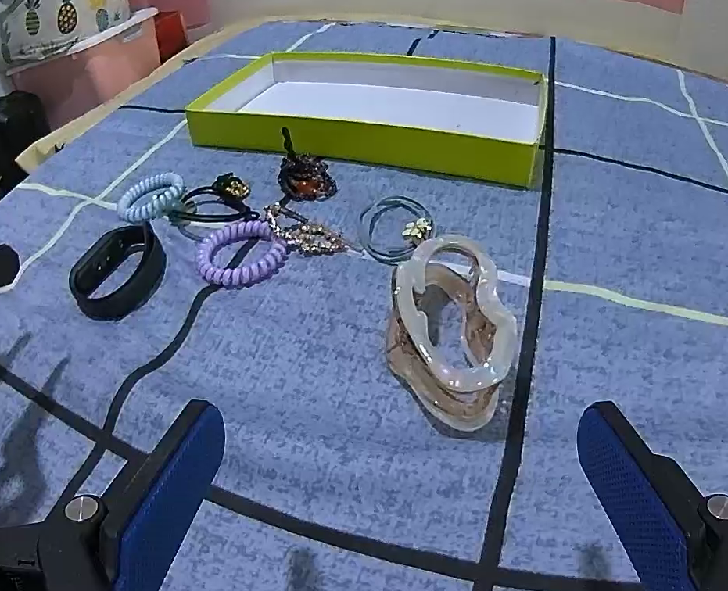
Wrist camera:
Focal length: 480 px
1. distance point (191, 488) and point (222, 87)
a: 32.1 inches b: 15.3 inches c: 67.5 inches d: 141.7 inches
b
2. distance point (505, 368) and point (670, 76)
a: 40.5 inches b: 79.3 inches c: 10.5 inches d: 20.6 inches
d
3. Distance from point (220, 481) to point (323, 583)?
a: 2.2 inches b: 4.8 inches
a
4. Give me the range from the camera to point (222, 87).
a: 34.0 inches b: 15.5 inches c: 7.1 inches d: 74.3 inches
b
5. Tell me how far into the scene point (670, 76) sits, measured from the camera.
a: 18.0 inches b: 27.3 inches
a
